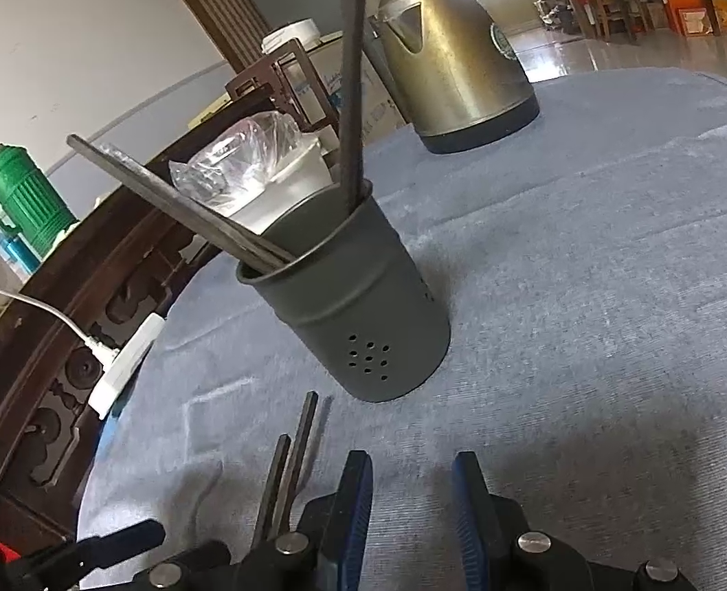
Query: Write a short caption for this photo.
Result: Robot gripper over a covered table
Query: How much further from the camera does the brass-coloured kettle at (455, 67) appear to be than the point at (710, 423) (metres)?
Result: 0.278 m
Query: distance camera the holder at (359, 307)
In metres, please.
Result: 0.195 m
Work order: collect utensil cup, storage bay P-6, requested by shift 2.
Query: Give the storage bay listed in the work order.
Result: P-6
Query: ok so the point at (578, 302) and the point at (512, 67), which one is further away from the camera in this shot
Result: the point at (512, 67)
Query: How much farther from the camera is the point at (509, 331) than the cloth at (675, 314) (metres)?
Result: 0.054 m
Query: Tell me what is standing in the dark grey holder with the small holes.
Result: Several long, thin sticks that look like chopsticks are standing in the holder.
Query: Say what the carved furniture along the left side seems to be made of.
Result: It seems to be made of dark wood.
